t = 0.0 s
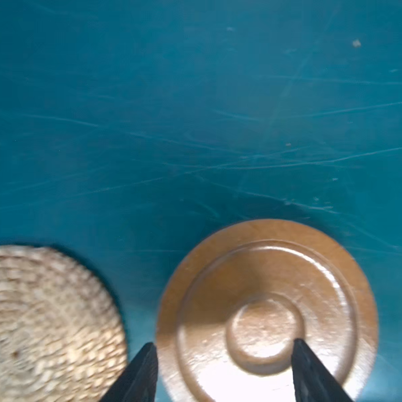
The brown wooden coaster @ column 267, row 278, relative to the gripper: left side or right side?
Right.
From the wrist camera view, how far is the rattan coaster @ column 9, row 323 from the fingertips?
10.9 centimetres.
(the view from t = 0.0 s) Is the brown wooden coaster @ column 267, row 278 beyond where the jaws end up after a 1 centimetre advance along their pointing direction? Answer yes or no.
Yes.
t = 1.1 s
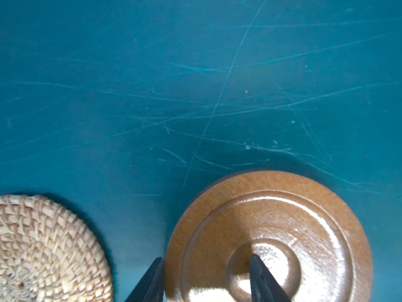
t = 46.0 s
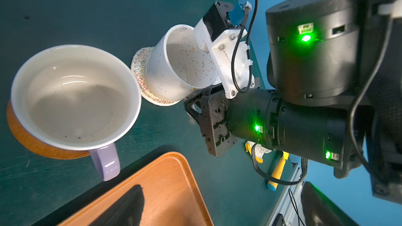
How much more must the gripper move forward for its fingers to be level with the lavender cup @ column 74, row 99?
11.7 centimetres.
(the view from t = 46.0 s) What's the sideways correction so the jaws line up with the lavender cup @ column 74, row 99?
18.1 centimetres to the left.
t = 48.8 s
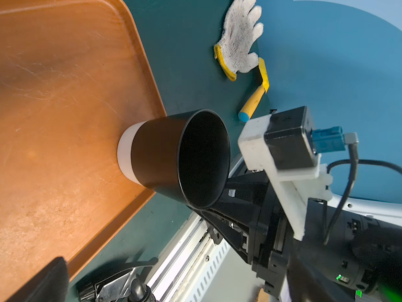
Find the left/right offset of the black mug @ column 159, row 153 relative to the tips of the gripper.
1.4 centimetres to the left.
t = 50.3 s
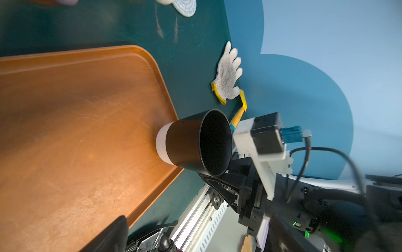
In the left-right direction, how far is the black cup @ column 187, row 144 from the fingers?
1.2 centimetres to the left.
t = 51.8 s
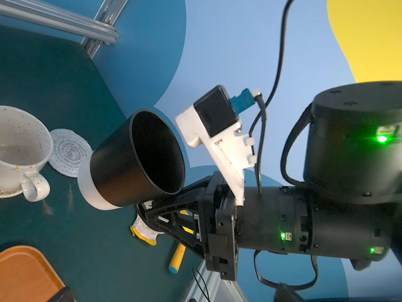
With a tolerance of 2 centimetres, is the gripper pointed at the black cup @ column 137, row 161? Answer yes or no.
No.
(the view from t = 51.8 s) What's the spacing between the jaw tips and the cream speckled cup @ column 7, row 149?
37.8 centimetres.
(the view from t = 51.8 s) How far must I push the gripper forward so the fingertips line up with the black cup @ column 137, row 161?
9.8 centimetres.
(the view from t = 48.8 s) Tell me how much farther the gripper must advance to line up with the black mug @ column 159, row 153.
10.8 centimetres.
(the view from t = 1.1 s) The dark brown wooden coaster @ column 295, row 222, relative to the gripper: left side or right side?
Right.
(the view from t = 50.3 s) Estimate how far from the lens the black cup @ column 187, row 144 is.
18.5 centimetres.
